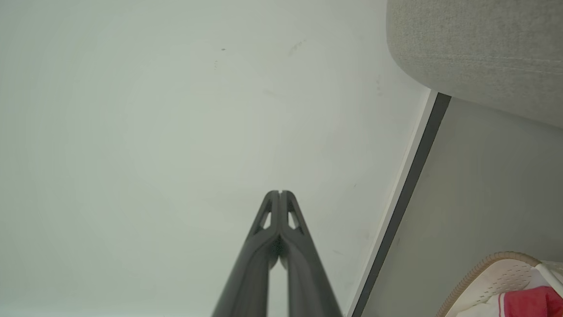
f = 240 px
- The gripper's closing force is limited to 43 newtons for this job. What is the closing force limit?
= 43 newtons
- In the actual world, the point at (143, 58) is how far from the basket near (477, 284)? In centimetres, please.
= 82.0
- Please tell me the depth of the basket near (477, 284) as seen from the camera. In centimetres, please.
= 37.4
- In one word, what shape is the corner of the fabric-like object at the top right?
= Rounded
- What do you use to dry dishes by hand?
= A tea towel
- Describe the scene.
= A gripper's dark fingers reach in from the bottom edge over a plain, pale surface. A dark strip runs along that surface's edge, with a grey area beyond it. A light grey, fabric-like object is at the upper right, and a rounded container holding red and white items is at the lower right.
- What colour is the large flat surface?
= It is a pale, slightly greenish white.
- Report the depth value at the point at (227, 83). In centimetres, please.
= 60.0
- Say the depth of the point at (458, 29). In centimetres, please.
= 21.5
